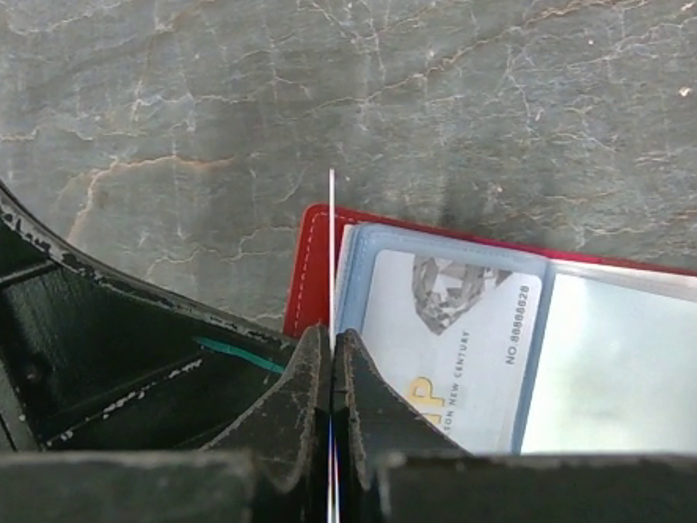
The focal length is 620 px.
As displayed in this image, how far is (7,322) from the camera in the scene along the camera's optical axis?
138 millimetres

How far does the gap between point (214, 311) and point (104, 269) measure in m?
0.032

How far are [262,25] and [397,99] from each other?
0.072 m

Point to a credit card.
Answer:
(446,341)

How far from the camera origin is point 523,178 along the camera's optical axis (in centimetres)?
21.2

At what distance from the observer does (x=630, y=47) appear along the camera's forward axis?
0.660 feet

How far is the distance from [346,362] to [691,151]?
140 millimetres

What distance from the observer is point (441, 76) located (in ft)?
0.743

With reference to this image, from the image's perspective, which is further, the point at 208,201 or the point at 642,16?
the point at 208,201

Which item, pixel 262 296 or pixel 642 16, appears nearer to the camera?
pixel 642 16

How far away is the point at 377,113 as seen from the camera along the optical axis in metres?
0.236

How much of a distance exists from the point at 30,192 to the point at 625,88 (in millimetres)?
275

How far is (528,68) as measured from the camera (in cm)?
21.4

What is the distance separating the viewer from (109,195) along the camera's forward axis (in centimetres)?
28.7

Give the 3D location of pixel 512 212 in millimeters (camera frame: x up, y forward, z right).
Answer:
(17, 213, 56)

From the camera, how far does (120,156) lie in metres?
0.286

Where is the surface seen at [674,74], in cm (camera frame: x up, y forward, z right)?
(5.9, 19.6, 10.3)

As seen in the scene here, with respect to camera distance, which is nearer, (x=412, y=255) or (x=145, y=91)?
(x=412, y=255)
